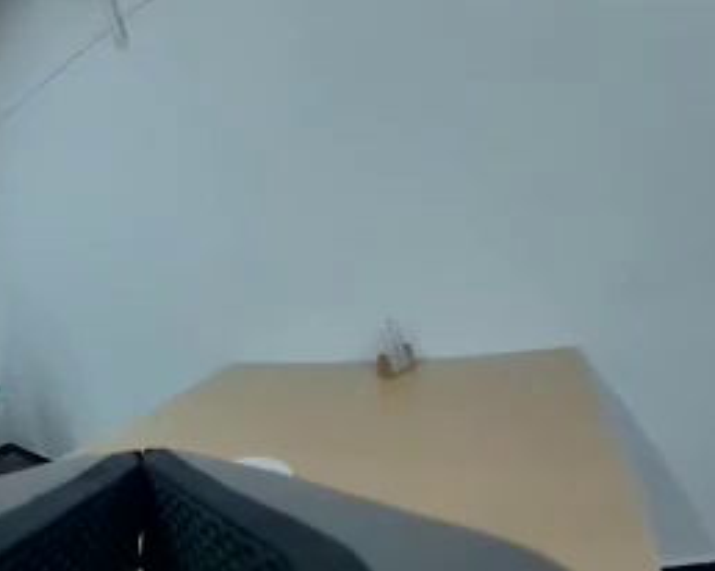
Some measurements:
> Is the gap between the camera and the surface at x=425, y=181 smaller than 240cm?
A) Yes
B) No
A
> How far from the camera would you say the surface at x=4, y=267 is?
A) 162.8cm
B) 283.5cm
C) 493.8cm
A
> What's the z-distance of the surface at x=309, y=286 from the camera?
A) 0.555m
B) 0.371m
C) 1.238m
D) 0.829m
C
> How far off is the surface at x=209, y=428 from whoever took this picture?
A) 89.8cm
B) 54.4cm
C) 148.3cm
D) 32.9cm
A
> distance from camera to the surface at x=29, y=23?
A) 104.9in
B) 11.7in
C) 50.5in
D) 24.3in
C
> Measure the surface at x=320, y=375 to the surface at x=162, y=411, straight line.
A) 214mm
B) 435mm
B
